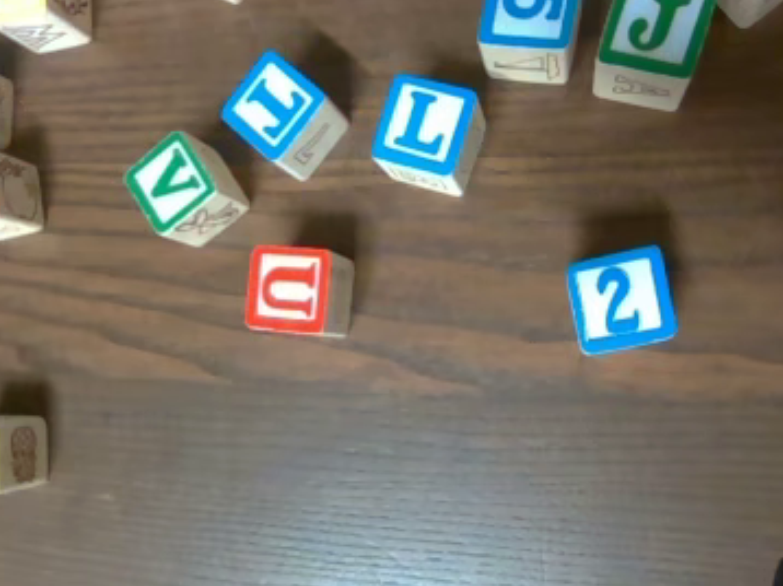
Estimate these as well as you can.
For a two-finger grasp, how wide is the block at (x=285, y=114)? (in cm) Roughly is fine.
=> 4 cm
